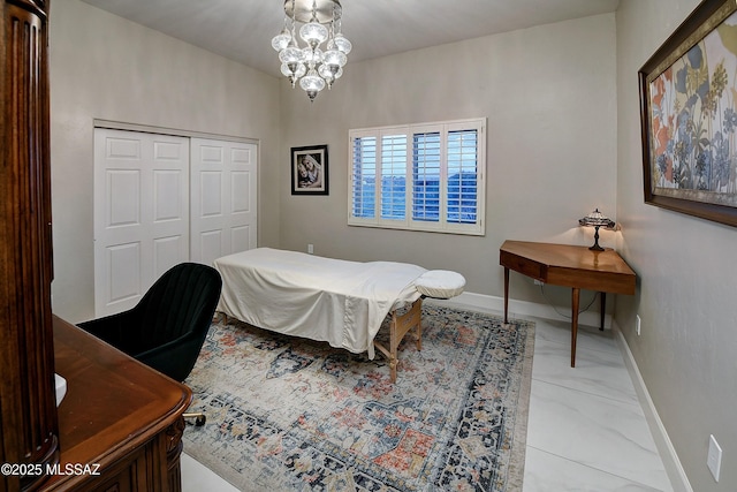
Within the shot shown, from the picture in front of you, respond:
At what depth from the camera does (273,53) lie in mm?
4316

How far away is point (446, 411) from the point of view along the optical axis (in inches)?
85.1

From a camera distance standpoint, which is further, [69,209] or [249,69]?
[249,69]

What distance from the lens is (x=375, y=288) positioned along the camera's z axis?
253 centimetres

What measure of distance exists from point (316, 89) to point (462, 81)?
2097 mm

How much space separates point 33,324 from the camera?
2.20ft

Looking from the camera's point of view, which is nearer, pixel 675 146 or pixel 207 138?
pixel 675 146

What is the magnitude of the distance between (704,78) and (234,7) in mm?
3436

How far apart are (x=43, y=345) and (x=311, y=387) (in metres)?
1.91

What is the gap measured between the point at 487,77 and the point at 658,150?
7.22 feet

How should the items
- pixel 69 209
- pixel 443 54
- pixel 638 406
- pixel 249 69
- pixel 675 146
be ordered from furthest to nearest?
pixel 249 69, pixel 443 54, pixel 69 209, pixel 638 406, pixel 675 146

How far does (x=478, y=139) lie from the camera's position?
152 inches

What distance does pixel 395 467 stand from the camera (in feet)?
5.67

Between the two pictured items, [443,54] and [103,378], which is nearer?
[103,378]

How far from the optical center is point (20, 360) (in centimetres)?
65

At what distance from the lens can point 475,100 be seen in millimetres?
3879

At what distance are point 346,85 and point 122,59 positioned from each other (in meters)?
2.45

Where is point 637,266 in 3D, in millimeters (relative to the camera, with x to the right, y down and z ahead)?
(1908, 147, 2514)

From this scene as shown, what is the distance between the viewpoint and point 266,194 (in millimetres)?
5281

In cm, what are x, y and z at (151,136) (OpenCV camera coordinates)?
(-236, -119, 386)

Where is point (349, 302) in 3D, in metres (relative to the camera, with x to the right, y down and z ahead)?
(-0.13, 0.39, 2.48)

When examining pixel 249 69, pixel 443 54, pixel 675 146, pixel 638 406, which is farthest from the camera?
pixel 249 69

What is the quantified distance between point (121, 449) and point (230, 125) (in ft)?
14.8
